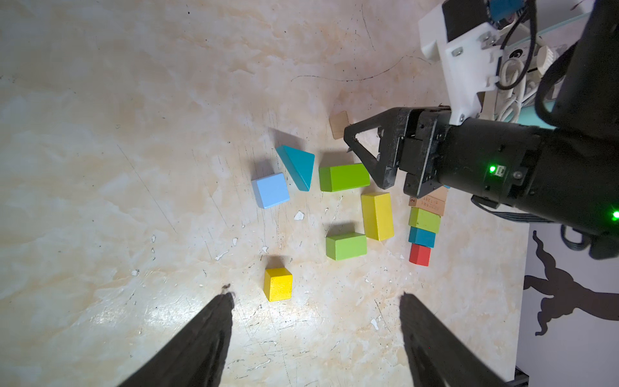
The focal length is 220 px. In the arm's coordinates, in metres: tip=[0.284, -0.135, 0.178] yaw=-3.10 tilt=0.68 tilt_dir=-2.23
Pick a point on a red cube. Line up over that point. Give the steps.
Red cube: pixel (420, 252)
Spot straight below the gripper: (243, 238)
Error right in the picture ≈ 0.280 m
Error up in the picture ≈ -0.046 m
Picture right, in the arm's axes = (cos(yaw), sin(yaw)) = (cos(-3.10), sin(-3.10)) = (-0.999, -0.042)
Picture up, in the arm's axes = (-sin(yaw), cos(yaw)) = (0.042, -0.999)
Move = error right · picture right + error up · picture up = 0.280 · (-0.999, -0.042) + (-0.046) · (0.042, -0.999) = (-0.282, 0.034) m
New position = tip + move = (0.284, -0.135) + (-0.282, 0.034) = (0.002, -0.101) m
Length of the move = √((-0.282)² + 0.034²) = 0.284 m
Lined up before the move (within 0.02 m)? 0.284 ≥ 0.02, so no
